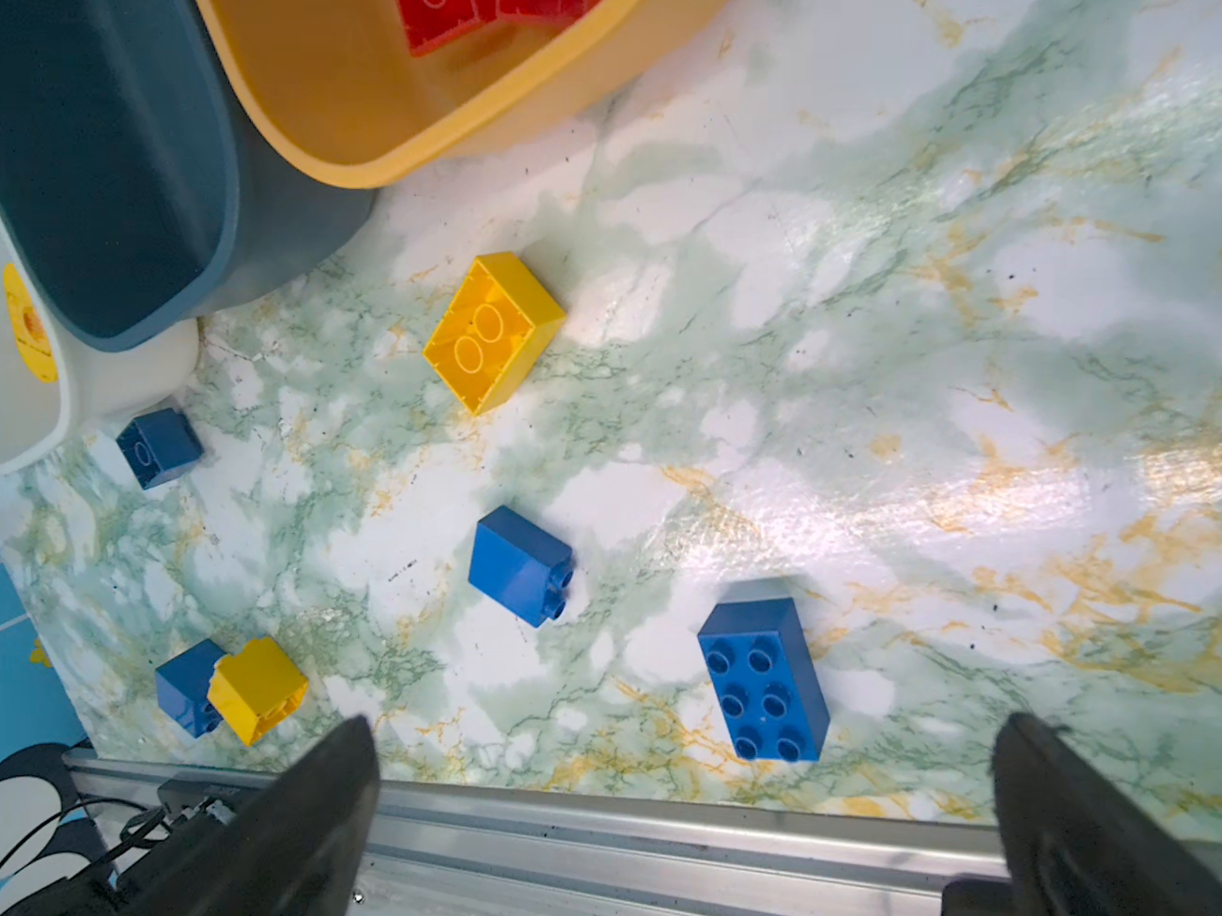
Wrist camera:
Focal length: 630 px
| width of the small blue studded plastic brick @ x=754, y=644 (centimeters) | 3.4 |
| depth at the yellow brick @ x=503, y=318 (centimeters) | 22.1 |
